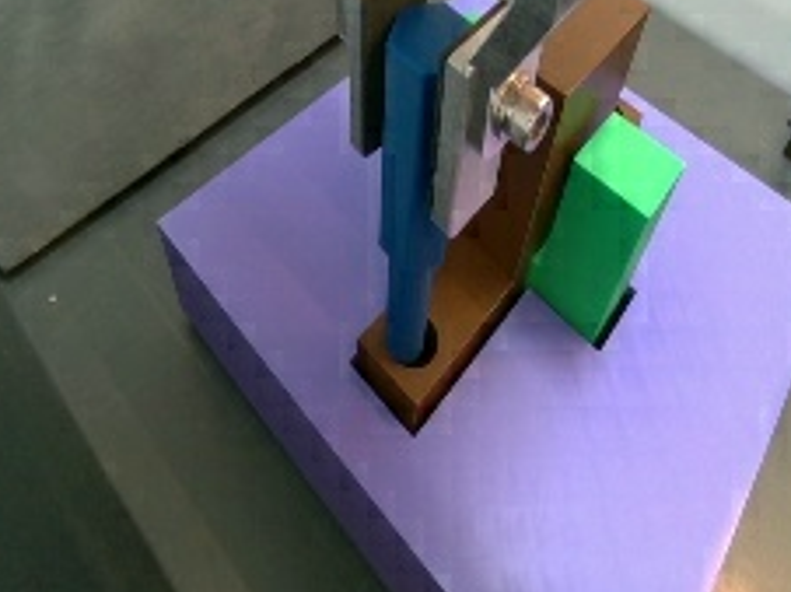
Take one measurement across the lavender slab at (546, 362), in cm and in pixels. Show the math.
Real span: about 23.9 cm
Edge pixels: (341, 518), (768, 194)
Span in pixels = sqrt((768 - 341)^2 + (518 - 194)^2) = 536 px
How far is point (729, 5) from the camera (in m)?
0.061
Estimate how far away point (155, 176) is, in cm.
33.0
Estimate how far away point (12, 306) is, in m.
0.279
